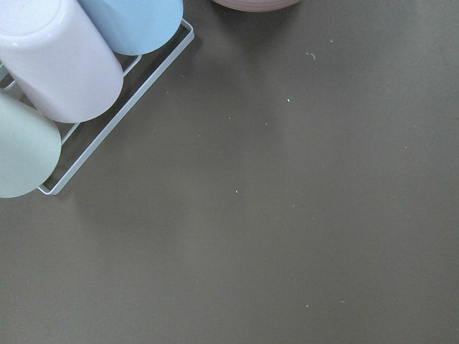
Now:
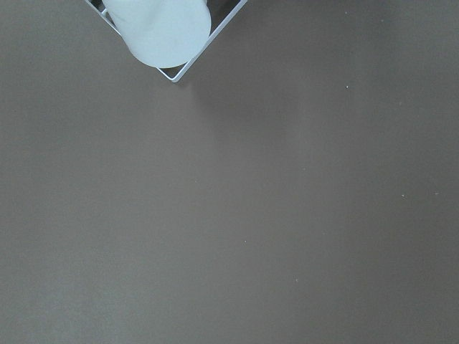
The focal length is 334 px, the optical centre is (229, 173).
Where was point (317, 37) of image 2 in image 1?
[202, 142]
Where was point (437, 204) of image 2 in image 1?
[345, 312]
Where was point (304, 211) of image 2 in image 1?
[201, 330]
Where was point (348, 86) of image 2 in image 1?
[237, 190]
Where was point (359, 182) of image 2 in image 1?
[259, 292]
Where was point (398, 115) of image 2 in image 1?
[292, 217]
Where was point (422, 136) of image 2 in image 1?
[319, 238]
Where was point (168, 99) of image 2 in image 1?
[48, 213]
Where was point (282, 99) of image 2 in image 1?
[170, 206]
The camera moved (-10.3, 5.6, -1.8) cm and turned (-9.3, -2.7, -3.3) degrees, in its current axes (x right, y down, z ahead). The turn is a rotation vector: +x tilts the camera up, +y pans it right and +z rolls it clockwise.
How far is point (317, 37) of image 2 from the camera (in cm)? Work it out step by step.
In image 1: (202, 142)
Lens distortion: small
Without the rotation = (202, 142) rotated by (9.3, 2.7, 3.3) degrees = (221, 85)
Disparity in x = 221 - 317 = -96 px
Pixels from centre = 221 - 229 = -8 px
Depth = (focal length * move right - pixels from centre * move ahead) / disparity = (334 * (-10.3) - (-8) * (-1.8)) / (-96) = (-3440.2 - 14.4) / (-96) = -3454.6 / (-96) = 36.0 cm
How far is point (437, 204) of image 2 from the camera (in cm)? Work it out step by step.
In image 1: (345, 312)
Lens distortion: small
Without the rotation = (345, 312) rotated by (9.3, 2.7, 3.3) degrees = (350, 260)
Disparity in x = 350 - 437 = -87 px
Pixels from centre = 350 - 229 = 121 px
Depth = (focal length * move right - pixels from centre * move ahead) / disparity = (334 * (-10.3) - 121 * (-1.8)) / (-87) = (-3440.2 - (-217.8)) / (-87) = -3222.4 / (-87) = 37.0 cm
